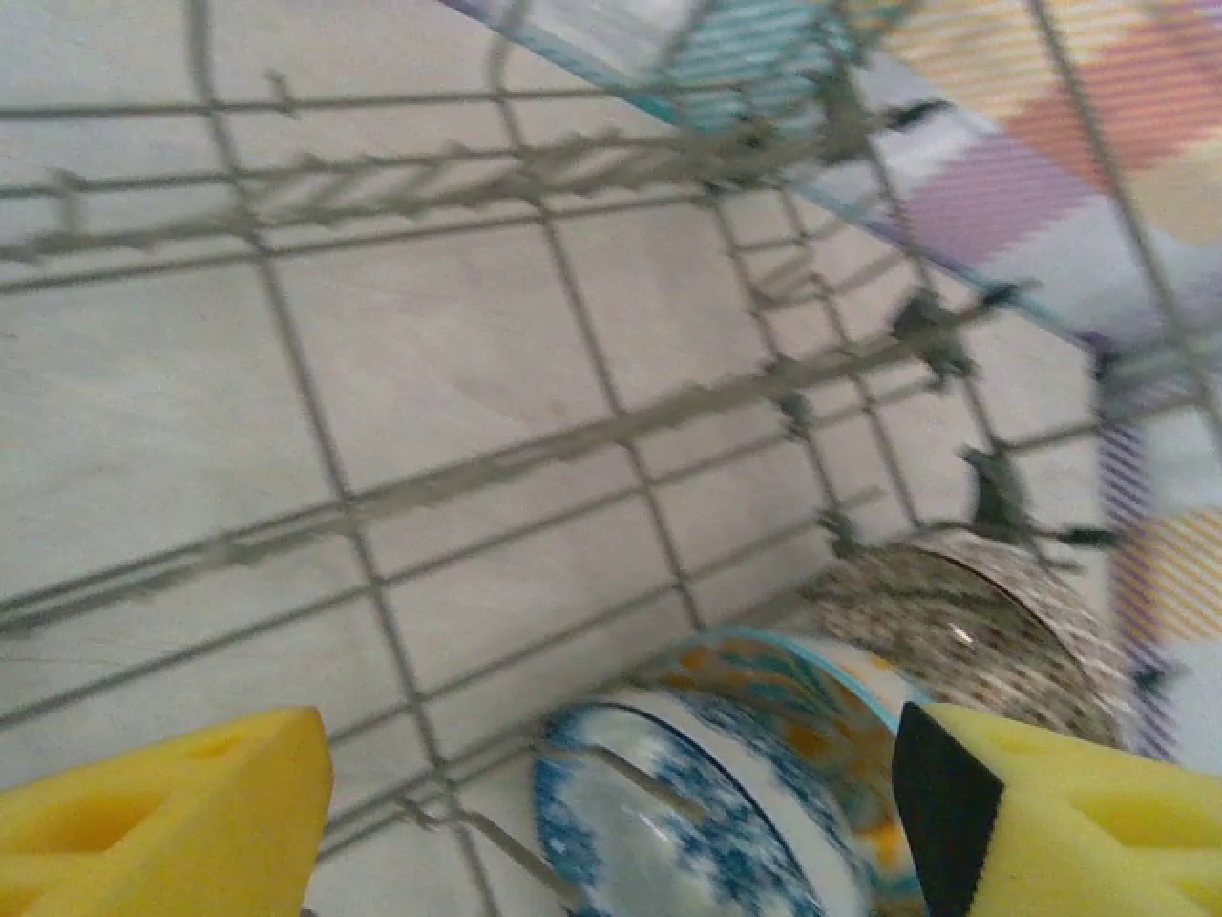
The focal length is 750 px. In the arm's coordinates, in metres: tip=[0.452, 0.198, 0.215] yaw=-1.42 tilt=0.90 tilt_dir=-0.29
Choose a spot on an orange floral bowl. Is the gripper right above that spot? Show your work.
Orange floral bowl: at (829, 696)
Going straight down, the gripper lands at: (345, 731)
Gap right in the image ~ 0.110 m
Gap up in the image ~ 0.009 m
Image right, in the arm's axes = (cos(yaw), sin(yaw)) = (cos(-1.42), sin(-1.42)) = (0.150, -0.989)
Image up, in the arm's axes = (-sin(yaw), cos(yaw)) = (0.989, 0.150)
Move = gap right * image right + gap up * image up = 0.110 * (0.150, -0.989) + 0.009 * (0.989, 0.150) = (0.025, -0.107) m
Target = tip + move = (0.452, 0.198) + (0.025, -0.107) = (0.477, 0.091) m
Length of the move = sqrt(0.025**2 + (-0.107)**2) = 0.110 m
Lined up (within 0.02 m)? 0.110 >= 0.02, so no
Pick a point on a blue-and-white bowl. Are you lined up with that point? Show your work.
Blue-and-white bowl: at (728, 868)
Going straight down, the gripper lands at: (345, 731)
Gap right in the image ~ 0.122 m
Gap up in the image ~ -0.046 m
Image right, in the arm's axes = (cos(yaw), sin(yaw)) = (cos(-1.42), sin(-1.42)) = (0.150, -0.989)
Image up, in the arm's axes = (-sin(yaw), cos(yaw)) = (0.989, 0.150)
Move = gap right * image right + gap up * image up = 0.122 * (0.150, -0.989) + (-0.046) * (0.989, 0.150) = (-0.027, -0.128) m
Target = tip + move = (0.452, 0.198) + (-0.027, -0.128) = (0.425, 0.070) m
Length of the move = sqrt((-0.027)**2 + (-0.128)**2) = 0.131 m
Lined up (within 0.02 m)? 0.131 >= 0.02, so no
